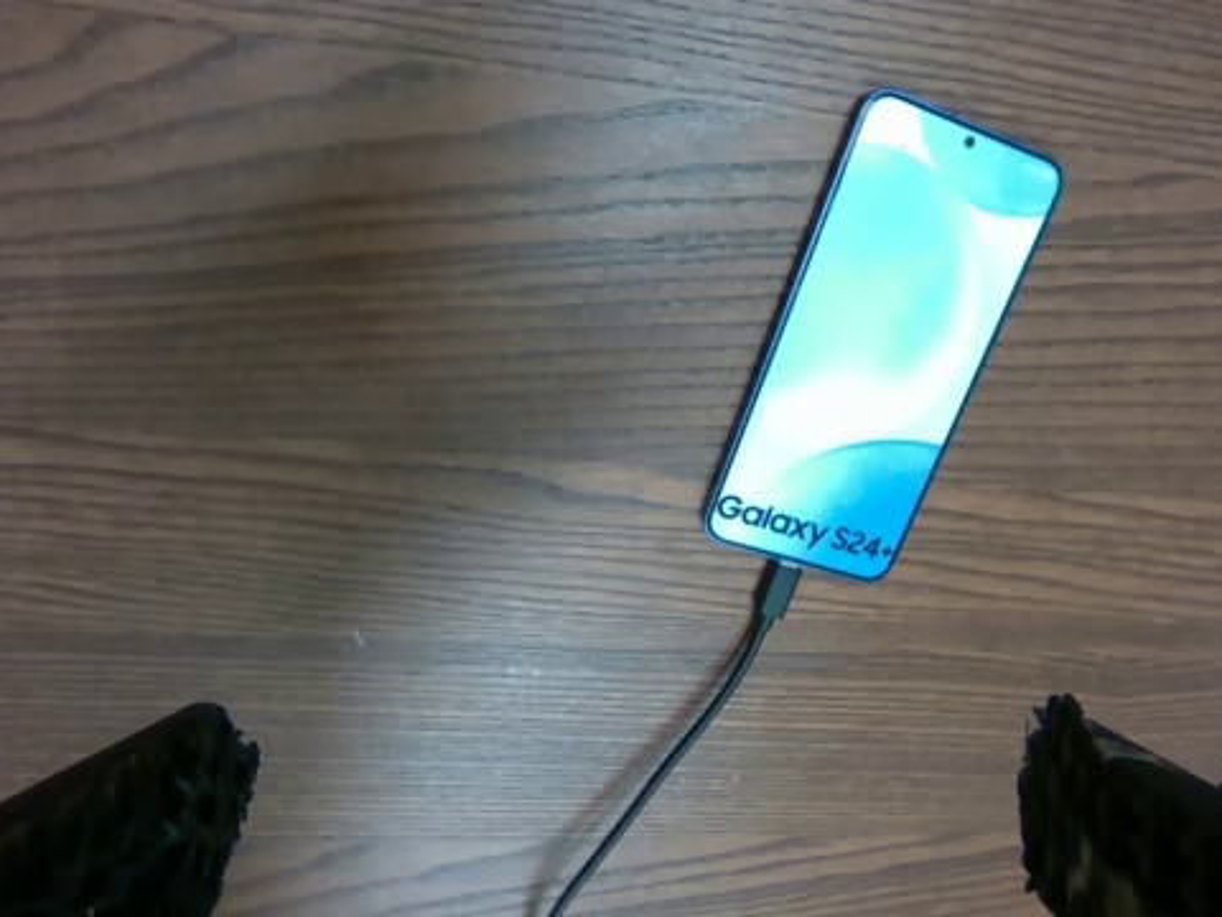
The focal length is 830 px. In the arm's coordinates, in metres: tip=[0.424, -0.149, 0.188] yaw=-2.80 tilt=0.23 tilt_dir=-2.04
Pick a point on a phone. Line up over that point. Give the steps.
Phone: pixel (940, 199)
Spot straight below the gripper: (549, 388)
Gap right in the picture ≈ 0.131 m
Gap up in the picture ≈ 0.063 m
Picture right, in the arm's axes = (cos(yaw), sin(yaw)) = (cos(-2.80), sin(-2.80)) = (-0.942, -0.335)
Picture up, in the arm's axes = (-sin(yaw), cos(yaw)) = (0.335, -0.942)
Move = gap right · picture right + gap up · picture up = 0.131 · (-0.942, -0.335) + 0.063 · (0.335, -0.942) = (-0.102, -0.103) m
Target = tip + move = (0.424, -0.149) + (-0.102, -0.103) = (0.322, -0.252) m
Distance to move = √((-0.102)² + (-0.103)²) = 0.145 m
Already lined up (within 0.02 m)? 0.145 ≥ 0.02, so no
